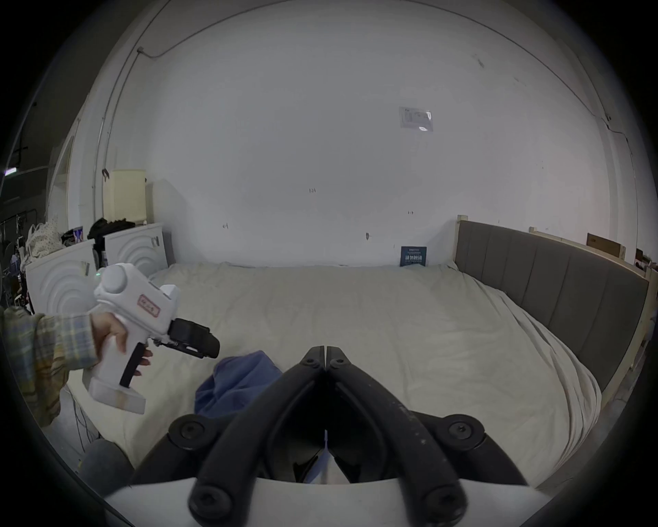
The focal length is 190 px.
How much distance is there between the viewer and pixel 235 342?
46.2cm

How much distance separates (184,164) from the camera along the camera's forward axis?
113.3cm

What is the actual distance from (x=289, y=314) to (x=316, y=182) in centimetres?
83.8

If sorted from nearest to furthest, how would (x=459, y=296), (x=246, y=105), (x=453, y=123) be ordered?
1. (x=459, y=296)
2. (x=453, y=123)
3. (x=246, y=105)

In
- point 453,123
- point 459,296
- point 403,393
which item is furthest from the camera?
point 453,123

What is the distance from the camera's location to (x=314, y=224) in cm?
119.2

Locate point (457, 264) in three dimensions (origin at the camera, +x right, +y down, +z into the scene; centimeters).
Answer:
(77.8, 0.3, 101.6)

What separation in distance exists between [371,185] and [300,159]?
1.533 feet

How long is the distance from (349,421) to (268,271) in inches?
41.68

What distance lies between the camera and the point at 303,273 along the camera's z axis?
1.03m

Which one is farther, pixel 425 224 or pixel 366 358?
pixel 425 224

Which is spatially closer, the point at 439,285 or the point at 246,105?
the point at 439,285

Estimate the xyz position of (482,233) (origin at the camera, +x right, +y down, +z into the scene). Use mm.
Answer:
(764, -153, 769)

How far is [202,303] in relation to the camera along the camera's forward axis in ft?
2.15

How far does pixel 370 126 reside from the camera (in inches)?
39.03

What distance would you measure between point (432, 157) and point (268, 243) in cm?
121.6

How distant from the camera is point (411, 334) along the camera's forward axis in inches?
19.41

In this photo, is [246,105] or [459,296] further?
[246,105]

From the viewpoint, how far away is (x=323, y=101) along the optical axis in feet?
3.15

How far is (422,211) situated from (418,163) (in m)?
0.31

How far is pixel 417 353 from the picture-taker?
1.376 feet

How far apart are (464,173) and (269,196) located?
130.8 centimetres

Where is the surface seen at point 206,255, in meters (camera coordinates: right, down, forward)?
(-0.948, -0.070, 1.316)
